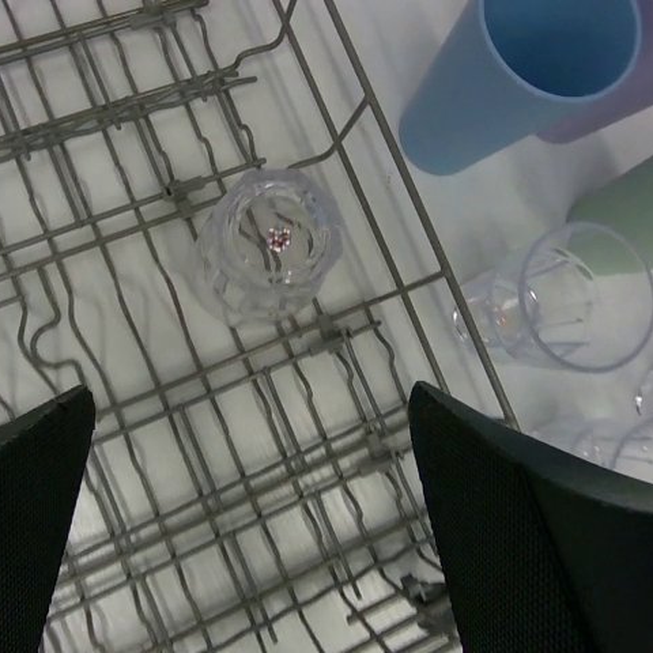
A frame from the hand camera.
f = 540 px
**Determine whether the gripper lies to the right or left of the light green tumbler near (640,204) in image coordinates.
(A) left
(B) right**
(A)

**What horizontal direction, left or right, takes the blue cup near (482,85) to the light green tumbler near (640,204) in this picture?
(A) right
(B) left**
(A)

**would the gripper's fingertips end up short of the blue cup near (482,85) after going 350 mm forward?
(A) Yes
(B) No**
(B)

